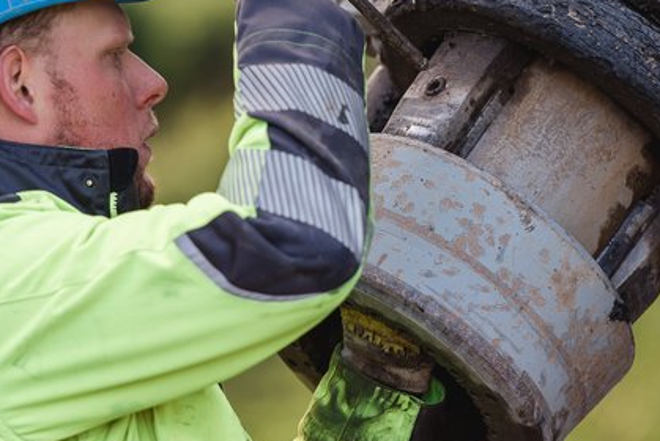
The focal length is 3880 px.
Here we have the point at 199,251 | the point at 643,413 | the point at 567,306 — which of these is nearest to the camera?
the point at 199,251

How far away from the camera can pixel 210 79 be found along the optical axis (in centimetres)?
2835

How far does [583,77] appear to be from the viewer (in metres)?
5.27

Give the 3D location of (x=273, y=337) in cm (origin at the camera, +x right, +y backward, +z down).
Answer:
(-6, -442, 13)

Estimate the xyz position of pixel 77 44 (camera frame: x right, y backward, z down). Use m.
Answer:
(-0.32, -4.88, -0.22)

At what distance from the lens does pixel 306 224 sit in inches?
168

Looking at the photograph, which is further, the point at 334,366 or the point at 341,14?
the point at 334,366

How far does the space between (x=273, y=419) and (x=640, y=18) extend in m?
17.7

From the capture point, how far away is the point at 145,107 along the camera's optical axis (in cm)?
496

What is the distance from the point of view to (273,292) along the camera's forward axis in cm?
429

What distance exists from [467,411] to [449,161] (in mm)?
497

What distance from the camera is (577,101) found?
210 inches

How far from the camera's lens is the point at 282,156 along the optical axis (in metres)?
4.33

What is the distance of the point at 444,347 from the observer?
4970mm

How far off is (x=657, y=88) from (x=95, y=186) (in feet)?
2.61

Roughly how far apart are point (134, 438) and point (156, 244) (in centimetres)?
46

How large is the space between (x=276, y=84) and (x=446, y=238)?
674 millimetres

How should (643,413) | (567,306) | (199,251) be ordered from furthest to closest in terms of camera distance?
1. (643,413)
2. (567,306)
3. (199,251)

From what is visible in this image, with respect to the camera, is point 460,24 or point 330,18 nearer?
point 330,18

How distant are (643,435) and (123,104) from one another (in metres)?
16.8

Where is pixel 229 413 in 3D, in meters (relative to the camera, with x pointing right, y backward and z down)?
(-0.13, -5.05, 0.25)

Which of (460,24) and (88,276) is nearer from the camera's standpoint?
(88,276)

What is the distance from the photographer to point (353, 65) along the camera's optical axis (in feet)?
14.8
